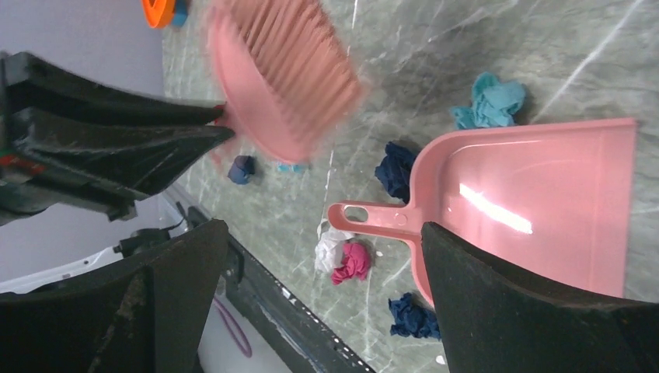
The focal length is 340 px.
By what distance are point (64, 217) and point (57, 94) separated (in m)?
0.65

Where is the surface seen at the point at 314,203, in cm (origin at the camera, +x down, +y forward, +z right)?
(2.2, 39.0, -2.5)

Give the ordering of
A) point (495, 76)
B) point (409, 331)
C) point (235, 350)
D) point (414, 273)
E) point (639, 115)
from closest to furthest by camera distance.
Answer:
1. point (639, 115)
2. point (495, 76)
3. point (414, 273)
4. point (409, 331)
5. point (235, 350)

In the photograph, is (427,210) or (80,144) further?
(427,210)

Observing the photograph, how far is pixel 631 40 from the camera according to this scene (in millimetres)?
177

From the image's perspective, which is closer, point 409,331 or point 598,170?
point 598,170

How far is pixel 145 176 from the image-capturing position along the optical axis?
0.24m

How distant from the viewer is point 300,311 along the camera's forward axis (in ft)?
1.46

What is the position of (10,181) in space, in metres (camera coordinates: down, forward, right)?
(-0.002, 0.176, -0.172)

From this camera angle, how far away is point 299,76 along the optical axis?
186 mm

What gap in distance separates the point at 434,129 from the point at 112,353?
0.805 feet

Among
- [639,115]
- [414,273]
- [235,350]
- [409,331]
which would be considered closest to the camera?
[639,115]

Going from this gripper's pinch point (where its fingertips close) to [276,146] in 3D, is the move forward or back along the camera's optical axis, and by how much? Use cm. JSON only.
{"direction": "forward", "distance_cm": 7.7}

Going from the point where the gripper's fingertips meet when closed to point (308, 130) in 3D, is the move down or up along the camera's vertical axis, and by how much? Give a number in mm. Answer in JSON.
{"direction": "up", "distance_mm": 50}

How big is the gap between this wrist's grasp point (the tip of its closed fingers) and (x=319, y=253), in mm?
227

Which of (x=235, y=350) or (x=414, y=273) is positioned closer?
(x=414, y=273)

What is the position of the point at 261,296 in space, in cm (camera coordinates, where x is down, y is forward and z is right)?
(17.1, 51.6, -11.4)

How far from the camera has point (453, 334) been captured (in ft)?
0.35

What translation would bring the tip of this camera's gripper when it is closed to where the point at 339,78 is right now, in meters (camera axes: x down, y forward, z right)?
(-0.071, 0.018, 0.008)

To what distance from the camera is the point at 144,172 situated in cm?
23.6

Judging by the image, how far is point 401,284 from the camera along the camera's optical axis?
31.5 centimetres

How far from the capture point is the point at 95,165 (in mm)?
202

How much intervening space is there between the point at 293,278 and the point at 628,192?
14.17 inches

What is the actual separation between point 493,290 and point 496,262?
18mm

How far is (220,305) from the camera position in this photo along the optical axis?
2.045 ft

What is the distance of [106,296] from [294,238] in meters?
0.36

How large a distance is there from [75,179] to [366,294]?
26.8cm
